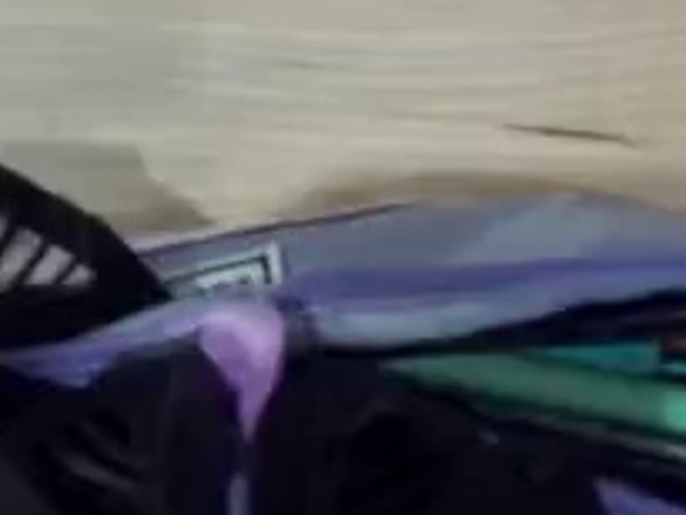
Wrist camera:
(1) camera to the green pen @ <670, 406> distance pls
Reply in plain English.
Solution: In camera coordinates, the green pen @ <670, 406> has a depth of 25.9 cm.
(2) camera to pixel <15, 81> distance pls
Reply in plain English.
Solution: In camera coordinates, pixel <15, 81> has a depth of 32.6 cm.
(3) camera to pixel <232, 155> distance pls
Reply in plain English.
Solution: In camera coordinates, pixel <232, 155> has a depth of 32.1 cm.
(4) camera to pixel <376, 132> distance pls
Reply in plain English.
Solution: In camera coordinates, pixel <376, 132> has a depth of 32.0 cm.
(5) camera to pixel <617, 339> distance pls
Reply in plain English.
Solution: In camera coordinates, pixel <617, 339> has a depth of 25.2 cm.
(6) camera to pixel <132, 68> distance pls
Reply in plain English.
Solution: In camera coordinates, pixel <132, 68> has a depth of 32.4 cm.
